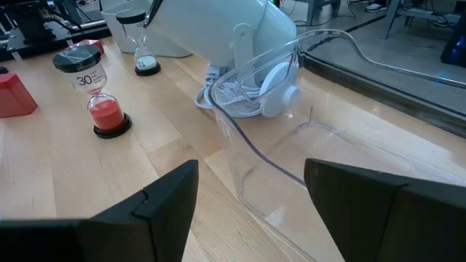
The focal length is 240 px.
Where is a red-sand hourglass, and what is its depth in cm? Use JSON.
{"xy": [76, 60], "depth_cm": 23.6}
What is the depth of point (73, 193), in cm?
23.4
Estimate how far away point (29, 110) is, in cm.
34.9
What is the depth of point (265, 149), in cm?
26.6
